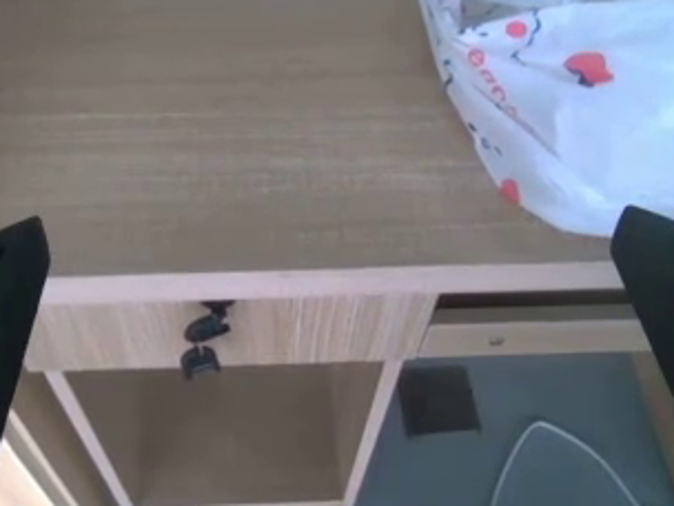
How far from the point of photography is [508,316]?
53.8 cm

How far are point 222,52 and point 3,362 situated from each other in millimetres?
452

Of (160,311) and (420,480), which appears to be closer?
(160,311)

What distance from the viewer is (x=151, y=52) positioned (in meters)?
0.520

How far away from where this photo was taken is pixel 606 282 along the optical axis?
0.463 meters

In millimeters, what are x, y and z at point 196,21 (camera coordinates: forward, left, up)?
(546, 105, 172)

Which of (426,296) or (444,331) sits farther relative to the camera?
(444,331)

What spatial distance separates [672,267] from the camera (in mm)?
118

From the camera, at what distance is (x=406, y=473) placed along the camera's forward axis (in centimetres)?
108.4

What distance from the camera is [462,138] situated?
19.63 inches

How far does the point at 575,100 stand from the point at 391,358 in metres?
0.236

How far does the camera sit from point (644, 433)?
115.5cm

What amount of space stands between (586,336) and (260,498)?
51.0 centimetres

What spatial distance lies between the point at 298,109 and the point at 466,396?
772 millimetres

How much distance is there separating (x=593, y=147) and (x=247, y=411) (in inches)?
26.63

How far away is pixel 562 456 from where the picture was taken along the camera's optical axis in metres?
1.123

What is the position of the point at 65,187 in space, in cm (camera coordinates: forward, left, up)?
(44.1, 16.8, 3.9)

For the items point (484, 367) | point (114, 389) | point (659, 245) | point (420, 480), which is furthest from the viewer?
point (484, 367)

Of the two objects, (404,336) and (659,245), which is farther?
(404,336)

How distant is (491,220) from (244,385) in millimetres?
607

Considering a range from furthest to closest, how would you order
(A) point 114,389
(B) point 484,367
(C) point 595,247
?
(B) point 484,367, (A) point 114,389, (C) point 595,247

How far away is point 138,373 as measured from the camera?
3.118 feet

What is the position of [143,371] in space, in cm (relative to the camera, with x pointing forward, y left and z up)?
(96.6, 26.2, -16.4)
